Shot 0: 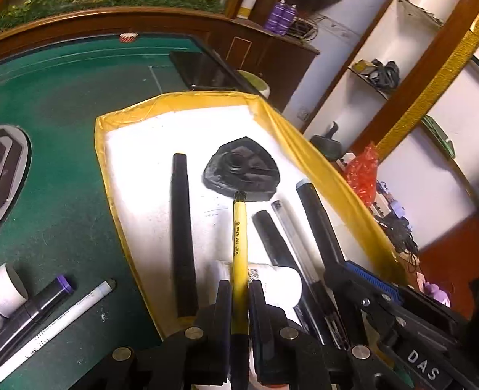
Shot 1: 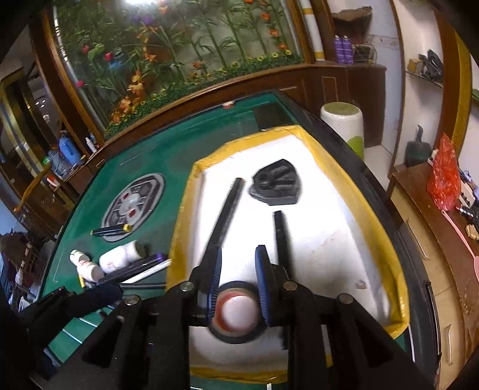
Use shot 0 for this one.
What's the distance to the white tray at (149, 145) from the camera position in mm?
202 millimeters
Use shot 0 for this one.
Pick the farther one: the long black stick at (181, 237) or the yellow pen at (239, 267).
The long black stick
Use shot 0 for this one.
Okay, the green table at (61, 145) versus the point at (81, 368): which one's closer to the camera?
The point at (81, 368)
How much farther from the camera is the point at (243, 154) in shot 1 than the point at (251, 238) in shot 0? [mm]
97 millimeters
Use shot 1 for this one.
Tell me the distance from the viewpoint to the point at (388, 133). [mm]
1065 millimeters
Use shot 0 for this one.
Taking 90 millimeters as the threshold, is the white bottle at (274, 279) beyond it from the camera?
Yes
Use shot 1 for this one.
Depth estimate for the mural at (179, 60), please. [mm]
968 millimeters
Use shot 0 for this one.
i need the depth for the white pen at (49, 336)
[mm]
90 millimeters
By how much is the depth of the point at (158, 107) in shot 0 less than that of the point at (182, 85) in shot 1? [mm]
902 millimeters
